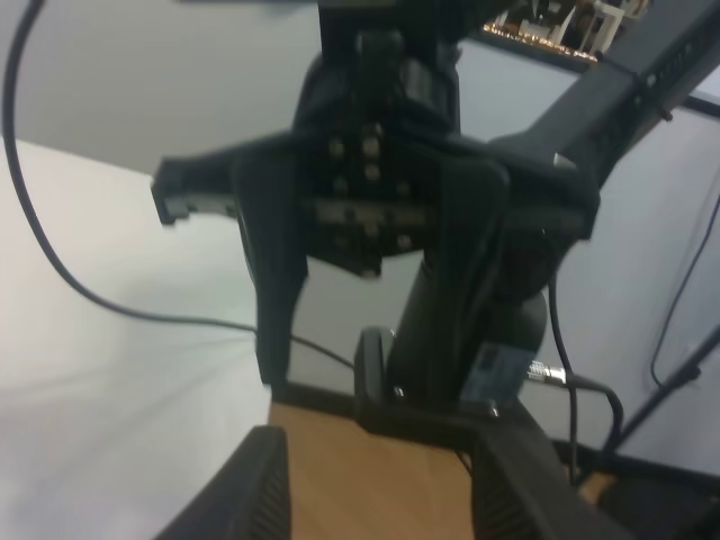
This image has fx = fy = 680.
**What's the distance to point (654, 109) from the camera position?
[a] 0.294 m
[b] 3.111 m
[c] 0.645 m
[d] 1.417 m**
a

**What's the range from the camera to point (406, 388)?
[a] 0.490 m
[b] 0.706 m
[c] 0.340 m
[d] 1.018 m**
c

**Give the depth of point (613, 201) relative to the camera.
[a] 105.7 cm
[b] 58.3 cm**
a

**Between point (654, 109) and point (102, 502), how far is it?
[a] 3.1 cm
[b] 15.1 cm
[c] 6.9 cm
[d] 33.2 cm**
d

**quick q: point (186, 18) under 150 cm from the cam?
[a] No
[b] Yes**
b

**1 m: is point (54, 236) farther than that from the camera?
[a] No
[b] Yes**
a

